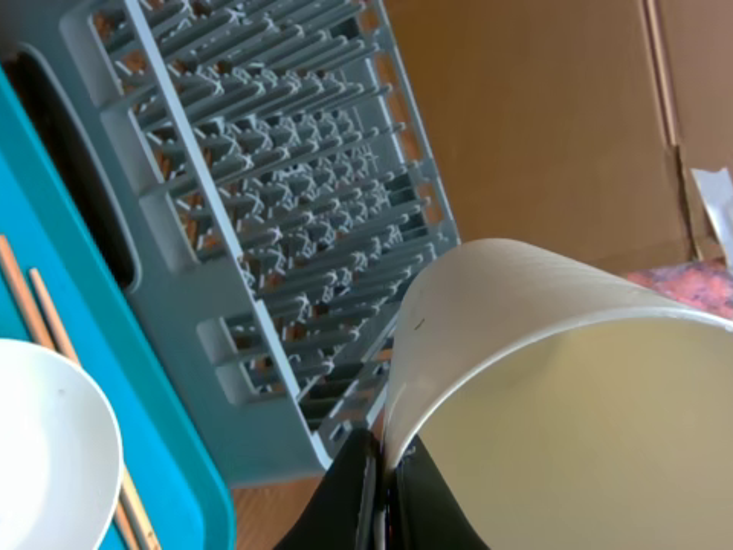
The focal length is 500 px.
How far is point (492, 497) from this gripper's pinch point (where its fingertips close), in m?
0.059

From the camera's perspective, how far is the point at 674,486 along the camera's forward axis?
0.399 ft

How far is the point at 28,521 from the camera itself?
0.238 meters

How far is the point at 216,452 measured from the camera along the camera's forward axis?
0.349 m

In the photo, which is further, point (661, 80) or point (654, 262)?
point (654, 262)

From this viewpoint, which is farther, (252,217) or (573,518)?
(252,217)

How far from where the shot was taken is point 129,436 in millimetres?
318

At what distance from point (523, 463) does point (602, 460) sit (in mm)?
22

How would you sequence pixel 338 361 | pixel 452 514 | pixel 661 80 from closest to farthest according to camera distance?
pixel 452 514, pixel 338 361, pixel 661 80

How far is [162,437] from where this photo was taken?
1.107 ft

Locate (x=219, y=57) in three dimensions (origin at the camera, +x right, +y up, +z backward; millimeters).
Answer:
(-133, 197, -454)

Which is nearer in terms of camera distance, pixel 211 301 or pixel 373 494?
pixel 373 494

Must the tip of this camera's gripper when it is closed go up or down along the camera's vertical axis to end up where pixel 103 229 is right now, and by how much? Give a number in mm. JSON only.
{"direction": "up", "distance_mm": 63}

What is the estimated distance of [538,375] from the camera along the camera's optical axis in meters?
0.154

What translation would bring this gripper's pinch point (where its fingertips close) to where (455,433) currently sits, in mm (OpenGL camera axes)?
(24, -13, -53)

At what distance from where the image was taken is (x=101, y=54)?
0.288 m

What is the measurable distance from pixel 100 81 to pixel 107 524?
9.46 inches

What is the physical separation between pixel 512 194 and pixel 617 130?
21.6 centimetres

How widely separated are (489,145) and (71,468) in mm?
865

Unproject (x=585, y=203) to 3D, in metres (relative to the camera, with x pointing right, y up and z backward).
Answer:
(0.421, 0.136, -0.936)

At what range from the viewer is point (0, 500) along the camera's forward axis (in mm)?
238

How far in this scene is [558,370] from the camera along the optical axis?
0.494 feet

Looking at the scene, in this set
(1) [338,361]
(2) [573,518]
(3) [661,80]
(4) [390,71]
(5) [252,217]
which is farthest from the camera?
(3) [661,80]

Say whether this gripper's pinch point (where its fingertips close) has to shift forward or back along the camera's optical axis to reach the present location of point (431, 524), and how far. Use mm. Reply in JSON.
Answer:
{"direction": "back", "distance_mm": 36}

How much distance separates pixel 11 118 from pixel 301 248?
26.0 cm

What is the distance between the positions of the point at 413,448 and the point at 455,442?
0.231 feet

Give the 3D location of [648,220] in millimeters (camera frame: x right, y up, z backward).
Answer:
(536, 103, -919)
